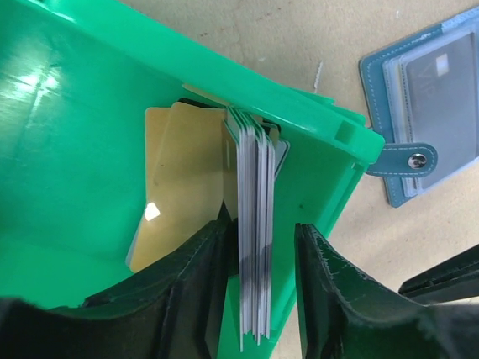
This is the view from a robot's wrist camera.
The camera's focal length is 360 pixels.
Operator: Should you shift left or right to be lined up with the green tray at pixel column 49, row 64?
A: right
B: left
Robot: B
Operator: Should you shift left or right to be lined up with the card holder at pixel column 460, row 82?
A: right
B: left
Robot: A
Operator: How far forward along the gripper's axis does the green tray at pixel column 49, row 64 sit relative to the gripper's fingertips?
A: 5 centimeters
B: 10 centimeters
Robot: A
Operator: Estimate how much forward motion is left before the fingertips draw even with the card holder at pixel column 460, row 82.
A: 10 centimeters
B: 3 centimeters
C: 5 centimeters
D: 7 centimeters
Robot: A
